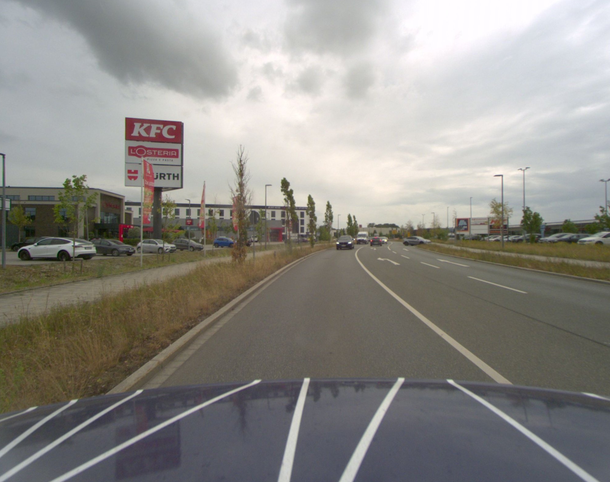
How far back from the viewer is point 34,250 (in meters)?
18.8

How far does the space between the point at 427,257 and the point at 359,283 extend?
512 inches

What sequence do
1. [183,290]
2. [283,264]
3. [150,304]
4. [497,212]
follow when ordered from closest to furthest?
1. [150,304]
2. [183,290]
3. [283,264]
4. [497,212]

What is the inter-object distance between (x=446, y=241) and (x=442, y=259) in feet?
125

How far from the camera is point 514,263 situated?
47.2 ft

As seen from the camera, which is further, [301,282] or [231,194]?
[231,194]

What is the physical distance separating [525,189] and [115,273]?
46813mm

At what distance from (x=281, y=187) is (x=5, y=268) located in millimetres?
16881

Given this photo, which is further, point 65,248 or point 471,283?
point 65,248

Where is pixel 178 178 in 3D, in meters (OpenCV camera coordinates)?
(-19.77, -9.85, 43.66)

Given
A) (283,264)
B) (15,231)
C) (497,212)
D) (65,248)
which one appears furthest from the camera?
(15,231)

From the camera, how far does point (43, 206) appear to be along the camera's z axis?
43114 mm

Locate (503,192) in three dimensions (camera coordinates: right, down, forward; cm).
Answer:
(1835, -447, 2556)

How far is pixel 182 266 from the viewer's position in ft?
48.3

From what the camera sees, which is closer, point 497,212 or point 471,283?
point 471,283

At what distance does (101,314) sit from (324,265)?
11568 mm

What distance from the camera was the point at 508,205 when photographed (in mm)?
29780

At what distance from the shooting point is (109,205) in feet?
166

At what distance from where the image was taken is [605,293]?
8262mm

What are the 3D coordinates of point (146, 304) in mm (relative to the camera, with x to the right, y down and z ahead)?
(-3487, 1391, 6157)

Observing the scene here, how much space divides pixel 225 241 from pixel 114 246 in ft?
63.2

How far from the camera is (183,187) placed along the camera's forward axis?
44.1 metres

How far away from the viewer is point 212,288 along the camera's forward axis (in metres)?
8.66
